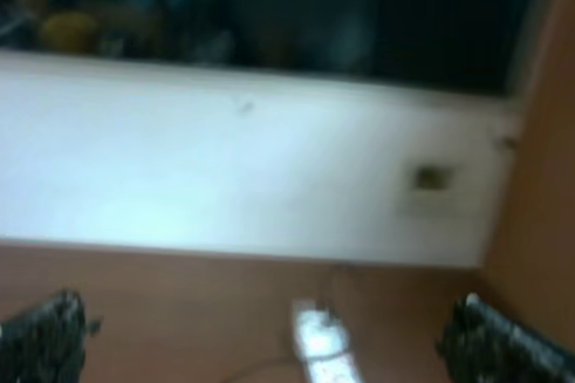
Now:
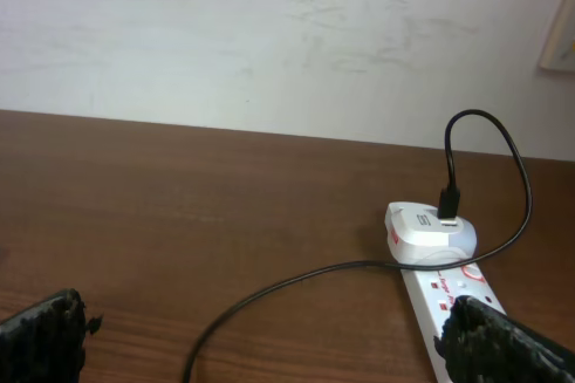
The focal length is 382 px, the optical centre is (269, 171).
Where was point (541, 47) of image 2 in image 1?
[392, 197]
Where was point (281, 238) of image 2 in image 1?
[231, 344]
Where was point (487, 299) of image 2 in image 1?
[350, 376]
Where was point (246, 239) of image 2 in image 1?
[208, 347]
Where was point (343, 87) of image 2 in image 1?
[269, 222]
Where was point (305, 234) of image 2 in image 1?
[246, 340]
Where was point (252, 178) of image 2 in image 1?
[208, 296]
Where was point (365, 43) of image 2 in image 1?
[283, 195]
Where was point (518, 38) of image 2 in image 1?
[378, 191]
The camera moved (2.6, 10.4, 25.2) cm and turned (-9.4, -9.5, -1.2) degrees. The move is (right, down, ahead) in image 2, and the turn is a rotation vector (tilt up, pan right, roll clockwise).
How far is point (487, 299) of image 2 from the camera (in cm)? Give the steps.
Same point in image 1: (350, 376)
Lens distortion: small
With the camera's turn undone = (350, 376) rotated by (9.4, 9.5, 1.2) degrees = (407, 311)
Disparity in x = 407 - 487 = -80 px
Pixels from centre = 407 - 269 = 138 px
Depth = (focal length · move right - pixels from centre · move ahead) / disparity = (382 · 2.6 - 138 · 25.2) / (-80) = (993.2 - 3477.6) / (-80) = -2484.4 / (-80) = 31.1 cm
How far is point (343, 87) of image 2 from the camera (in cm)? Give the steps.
Same point in image 1: (269, 222)
Lens distortion: small
With the camera's turn undone = (269, 222) rotated by (9.4, 9.5, 1.2) degrees = (332, 160)
Disparity in y = 160 - 87 = 73 px
Pixels from centre = 160 - 171 = -11 px
Depth = (focal length · move down - pixels from centre · move ahead) / disparity = (382 · 10.4 - (-11) · 25.2) / 73 = (3972.8 - (-277.2)) / 73 = 4250 / 73 = 58.2 cm
